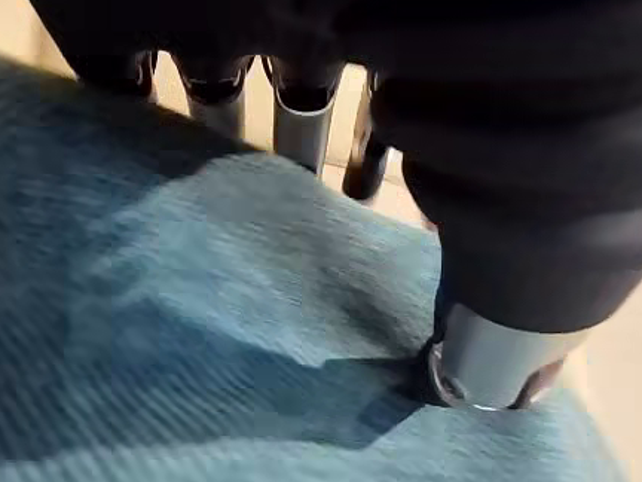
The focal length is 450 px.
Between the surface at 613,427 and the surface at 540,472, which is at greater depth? The surface at 613,427 lies farther out.
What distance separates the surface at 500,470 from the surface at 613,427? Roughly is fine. Estimated: 80 mm.
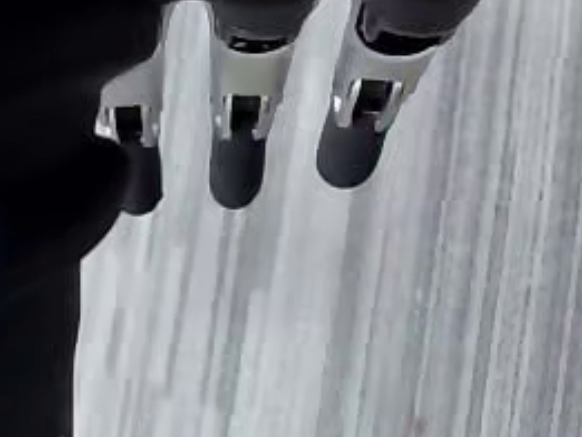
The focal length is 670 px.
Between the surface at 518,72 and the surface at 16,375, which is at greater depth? The surface at 518,72 lies farther out.
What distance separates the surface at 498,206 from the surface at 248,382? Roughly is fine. Estimated: 293 mm.
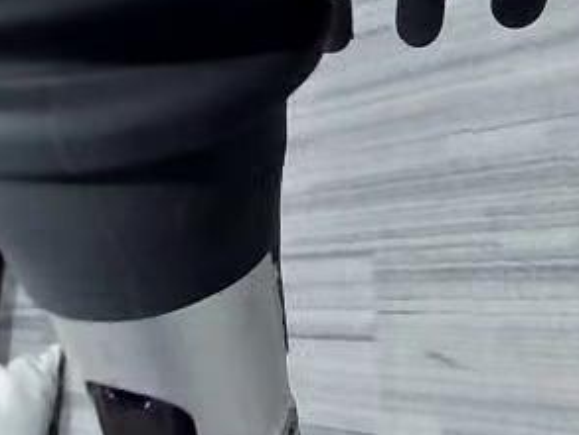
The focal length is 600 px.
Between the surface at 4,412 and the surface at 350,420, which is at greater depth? The surface at 4,412 lies farther out.
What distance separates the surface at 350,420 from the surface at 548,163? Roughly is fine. Estimated: 365 mm.
